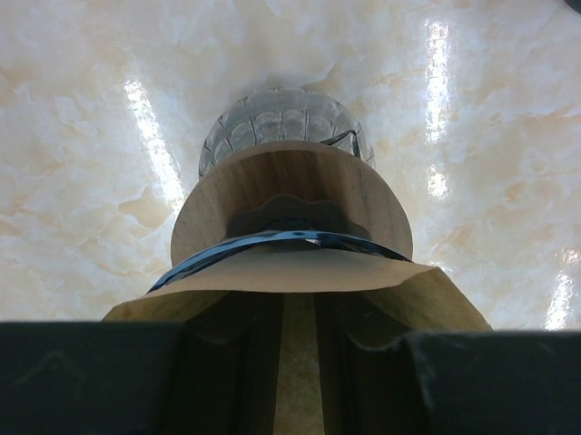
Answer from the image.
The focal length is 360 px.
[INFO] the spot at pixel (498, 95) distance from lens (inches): 8.6
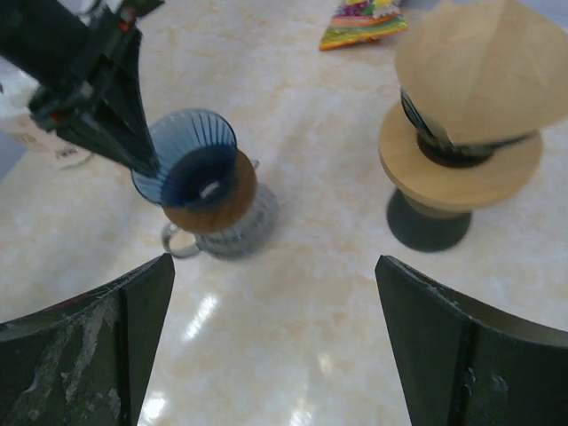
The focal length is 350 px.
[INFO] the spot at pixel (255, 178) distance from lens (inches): 13.5
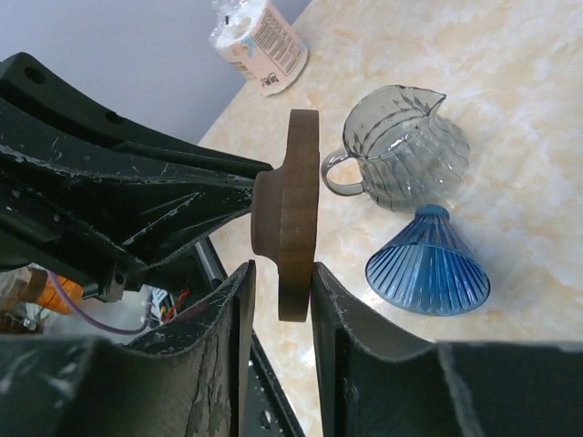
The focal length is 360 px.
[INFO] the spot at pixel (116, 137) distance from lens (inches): 6.1
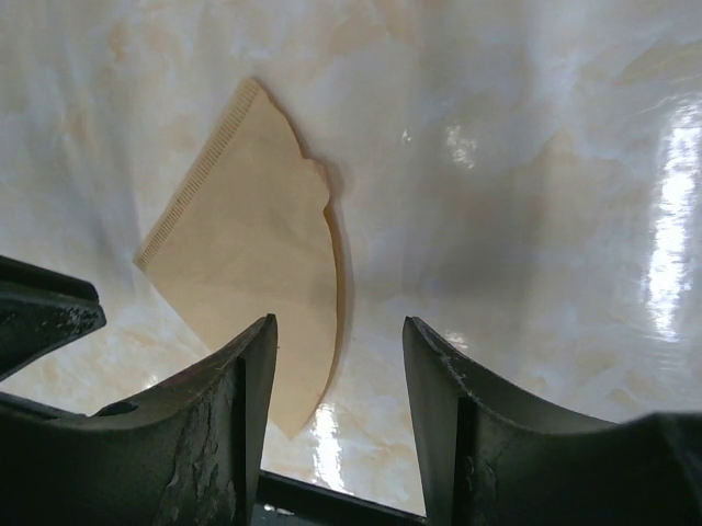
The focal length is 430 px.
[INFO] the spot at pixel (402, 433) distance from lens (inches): 7.1
